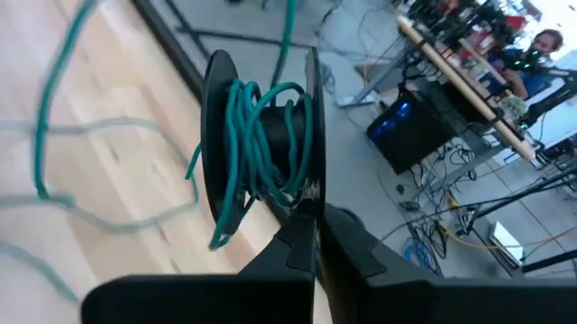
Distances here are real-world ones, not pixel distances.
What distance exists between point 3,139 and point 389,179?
216.1cm

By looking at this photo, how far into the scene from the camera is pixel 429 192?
233.1cm

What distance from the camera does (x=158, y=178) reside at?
0.954ft

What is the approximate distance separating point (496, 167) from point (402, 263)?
4.278 metres

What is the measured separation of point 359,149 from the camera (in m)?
2.173

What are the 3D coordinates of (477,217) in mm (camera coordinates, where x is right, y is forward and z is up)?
(1495, 2302, -427)

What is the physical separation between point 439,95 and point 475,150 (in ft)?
1.570

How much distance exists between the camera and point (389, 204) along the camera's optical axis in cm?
197.0

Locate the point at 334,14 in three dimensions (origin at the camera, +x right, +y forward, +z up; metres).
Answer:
(0.586, 3.839, 1.977)

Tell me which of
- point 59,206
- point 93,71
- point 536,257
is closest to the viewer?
point 59,206

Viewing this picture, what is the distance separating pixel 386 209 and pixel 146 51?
5.908 ft

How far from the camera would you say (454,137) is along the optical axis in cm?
206.0

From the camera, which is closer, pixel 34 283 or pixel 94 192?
pixel 34 283

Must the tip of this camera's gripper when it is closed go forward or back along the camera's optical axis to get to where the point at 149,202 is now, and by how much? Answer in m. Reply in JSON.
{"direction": "forward", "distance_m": 0.162}

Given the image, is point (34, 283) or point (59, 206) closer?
point (34, 283)

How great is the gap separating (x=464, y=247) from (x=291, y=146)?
2584mm

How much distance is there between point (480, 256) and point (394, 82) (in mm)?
1637

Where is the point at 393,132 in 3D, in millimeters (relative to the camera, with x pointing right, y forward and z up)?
(809, 2269, 243)

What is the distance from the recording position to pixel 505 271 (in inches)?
91.49

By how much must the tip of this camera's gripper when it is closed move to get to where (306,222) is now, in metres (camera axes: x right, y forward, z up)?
(-0.006, -0.024, 0.001)

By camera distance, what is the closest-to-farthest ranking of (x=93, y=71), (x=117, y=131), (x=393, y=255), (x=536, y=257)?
(x=393, y=255), (x=117, y=131), (x=93, y=71), (x=536, y=257)

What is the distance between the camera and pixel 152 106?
33.9 centimetres

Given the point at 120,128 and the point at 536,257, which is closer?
the point at 120,128

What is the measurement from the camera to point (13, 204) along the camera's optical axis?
213 mm

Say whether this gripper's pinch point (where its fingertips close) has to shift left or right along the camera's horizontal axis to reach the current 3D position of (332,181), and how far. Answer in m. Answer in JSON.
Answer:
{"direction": "right", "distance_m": 0.245}

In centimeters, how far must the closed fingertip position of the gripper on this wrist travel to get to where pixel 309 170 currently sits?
1.6

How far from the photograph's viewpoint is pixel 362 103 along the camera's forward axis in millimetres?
2728
